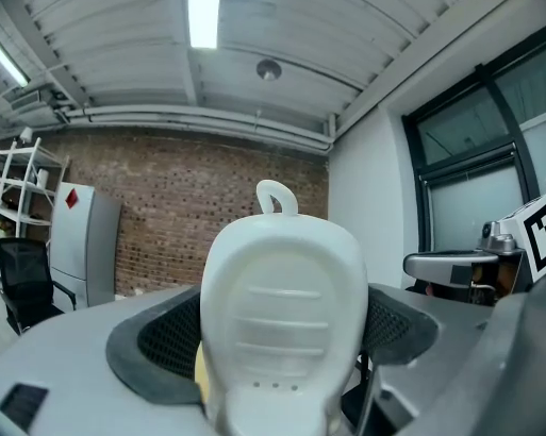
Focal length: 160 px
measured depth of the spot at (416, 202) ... 1.10 m
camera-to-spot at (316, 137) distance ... 1.72 m
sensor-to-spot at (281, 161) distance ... 2.05 m
